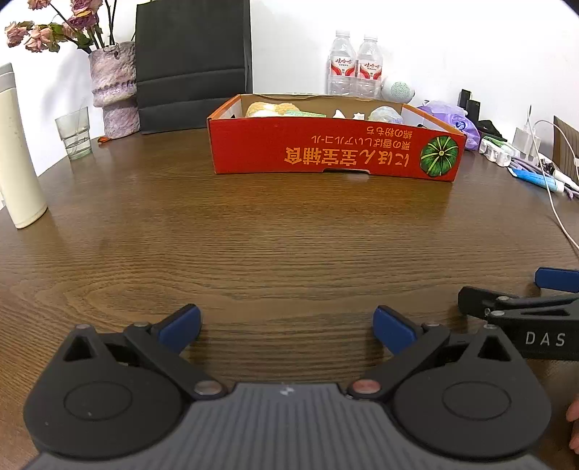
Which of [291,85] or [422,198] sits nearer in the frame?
[422,198]

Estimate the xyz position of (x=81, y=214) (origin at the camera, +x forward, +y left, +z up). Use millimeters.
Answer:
(252, 246, 33)

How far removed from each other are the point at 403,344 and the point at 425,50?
728 millimetres

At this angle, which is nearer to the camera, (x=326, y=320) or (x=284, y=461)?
(x=284, y=461)

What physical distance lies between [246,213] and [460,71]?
724 millimetres

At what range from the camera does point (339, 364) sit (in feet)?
0.434

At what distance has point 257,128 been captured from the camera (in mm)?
277

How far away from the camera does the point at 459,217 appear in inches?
9.84

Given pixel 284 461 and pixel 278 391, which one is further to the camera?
pixel 278 391

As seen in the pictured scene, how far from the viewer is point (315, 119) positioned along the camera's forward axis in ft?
0.890

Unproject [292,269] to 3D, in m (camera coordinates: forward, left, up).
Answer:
(0.190, -0.003, -0.019)

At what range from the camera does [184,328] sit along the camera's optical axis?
0.119 metres

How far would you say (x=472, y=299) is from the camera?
0.452 feet

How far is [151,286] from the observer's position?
0.173 meters

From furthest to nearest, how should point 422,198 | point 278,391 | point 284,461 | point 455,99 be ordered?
point 455,99
point 422,198
point 278,391
point 284,461

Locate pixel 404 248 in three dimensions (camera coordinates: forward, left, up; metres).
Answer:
(0.208, -0.096, -0.005)

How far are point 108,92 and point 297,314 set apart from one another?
630 mm

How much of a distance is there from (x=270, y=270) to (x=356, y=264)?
63 mm

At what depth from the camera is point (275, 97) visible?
0.450 meters

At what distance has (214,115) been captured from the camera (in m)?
0.284

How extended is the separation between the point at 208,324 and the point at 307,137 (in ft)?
0.734

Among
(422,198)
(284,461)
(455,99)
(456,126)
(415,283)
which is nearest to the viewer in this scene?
(284,461)

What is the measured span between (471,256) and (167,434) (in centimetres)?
24.8
